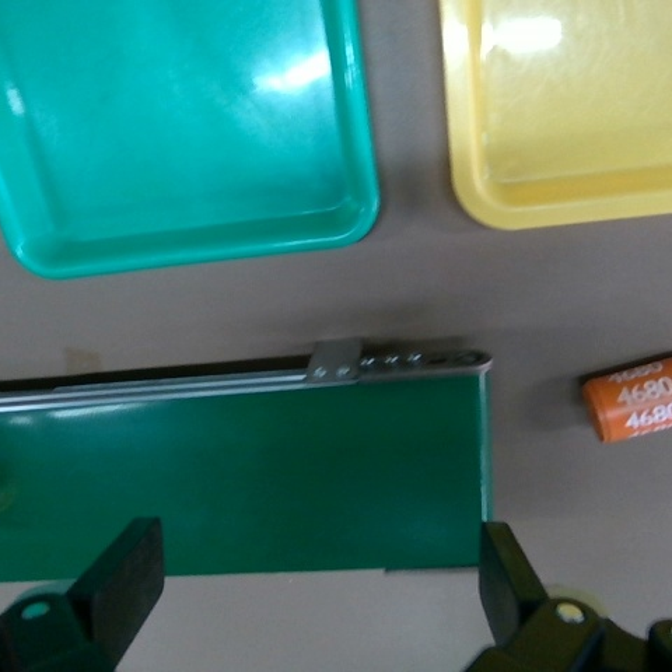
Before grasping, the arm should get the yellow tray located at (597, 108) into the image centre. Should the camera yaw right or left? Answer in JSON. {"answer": "right"}
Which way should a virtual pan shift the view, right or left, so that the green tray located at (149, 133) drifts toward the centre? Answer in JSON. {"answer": "left"}
